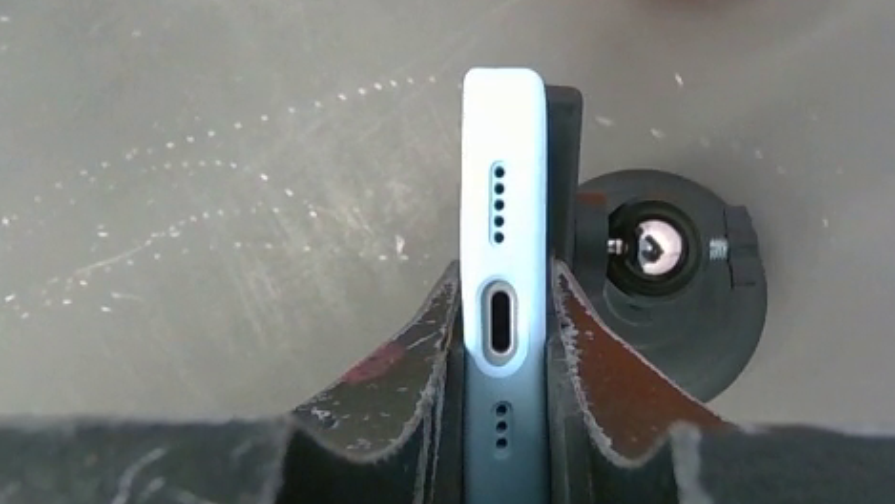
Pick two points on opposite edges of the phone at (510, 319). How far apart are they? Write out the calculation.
Physical size ≈ 1.1 cm
Edges: (464, 319), (547, 319)
Size in the image = 547 − 464 = 83 px
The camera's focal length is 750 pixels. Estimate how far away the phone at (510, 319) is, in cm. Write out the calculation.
Distance from the camera = focal length × physical size / size in the image = 750 × 1.1 / 83 = 9.9 cm
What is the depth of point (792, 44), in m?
0.370
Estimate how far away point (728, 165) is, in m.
0.370
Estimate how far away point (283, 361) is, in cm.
38.6
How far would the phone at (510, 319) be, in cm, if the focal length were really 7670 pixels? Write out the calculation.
Distance from the camera = focal length × physical size / size in the image = 7670 × 1.1 / 83 = 101.7 cm
